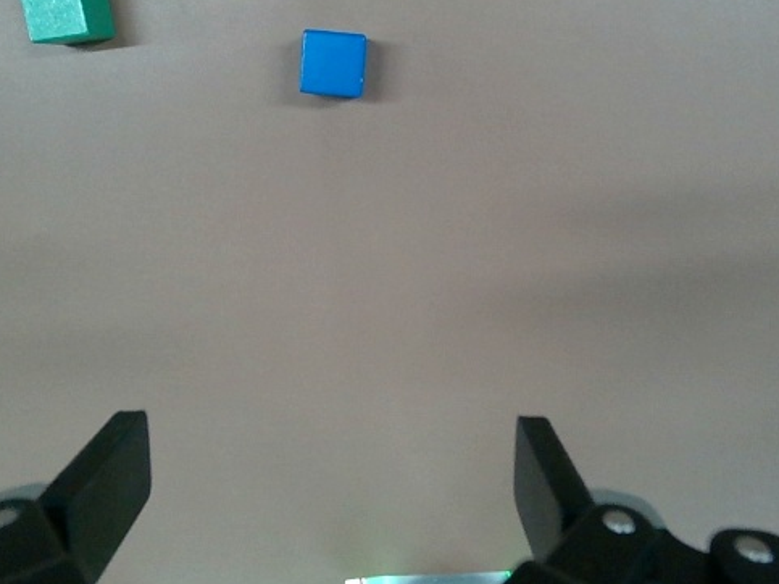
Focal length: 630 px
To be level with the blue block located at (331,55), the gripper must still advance 34 cm.
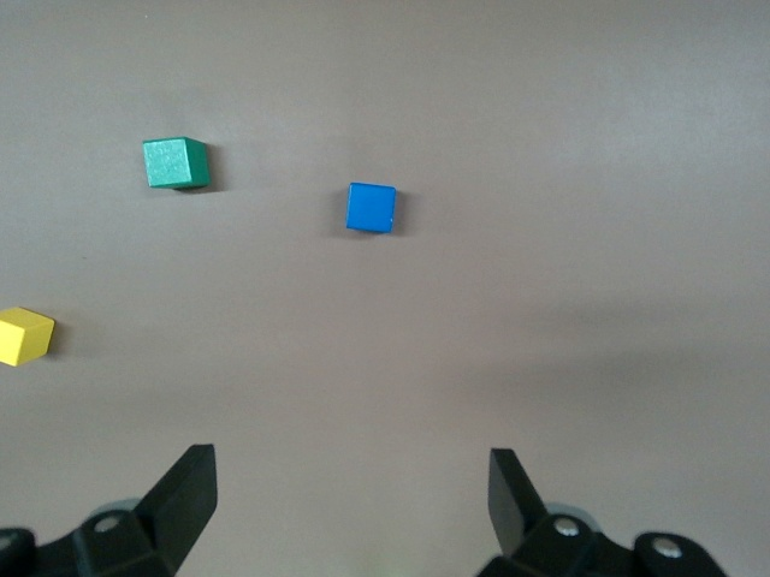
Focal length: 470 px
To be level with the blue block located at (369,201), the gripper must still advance 35 cm.
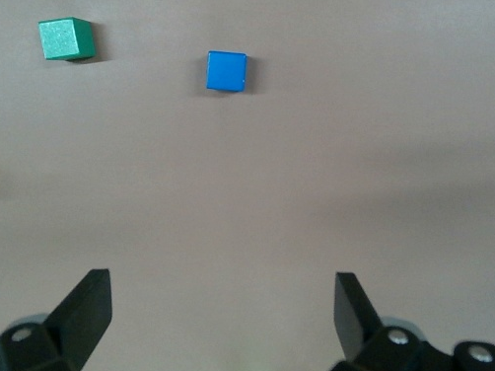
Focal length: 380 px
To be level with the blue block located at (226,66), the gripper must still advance 35 cm.
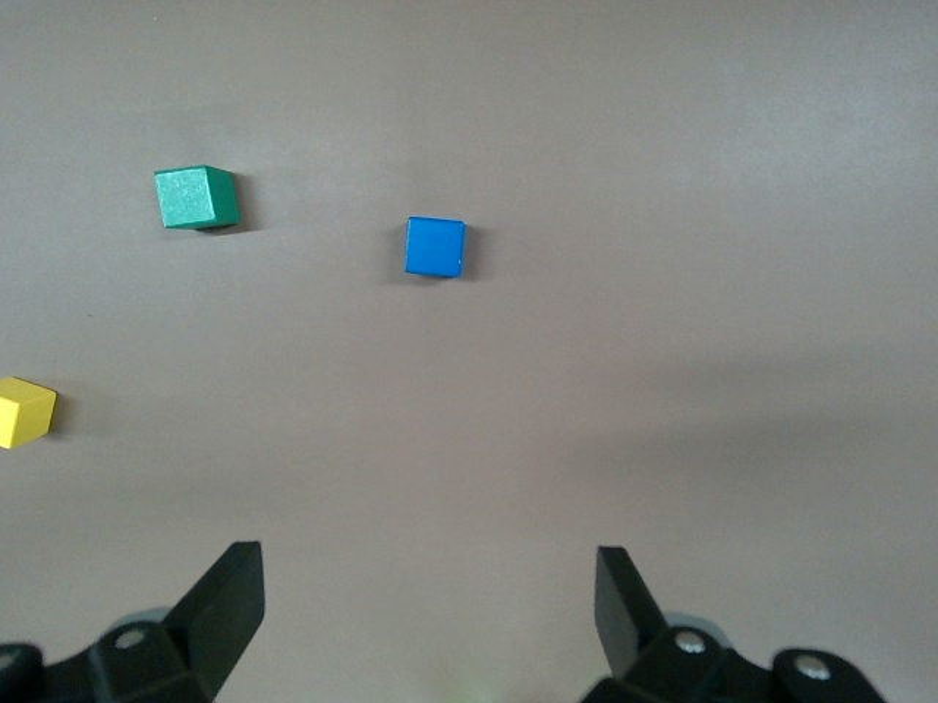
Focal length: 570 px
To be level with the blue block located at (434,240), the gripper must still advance 35 cm.
